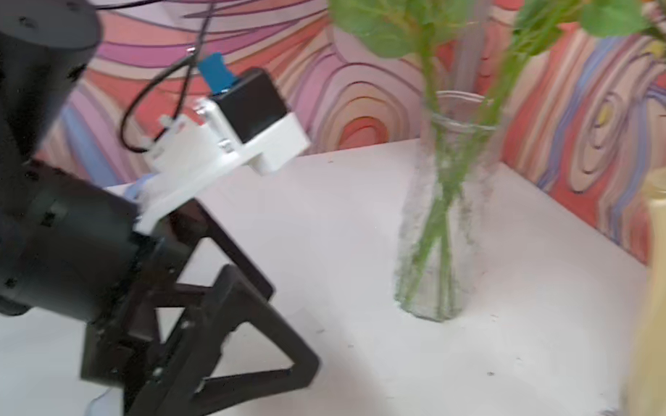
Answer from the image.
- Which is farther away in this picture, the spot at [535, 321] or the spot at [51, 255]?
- the spot at [535, 321]
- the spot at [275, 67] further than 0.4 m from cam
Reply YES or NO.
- YES
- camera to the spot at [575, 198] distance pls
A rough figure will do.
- approximately 0.69 m
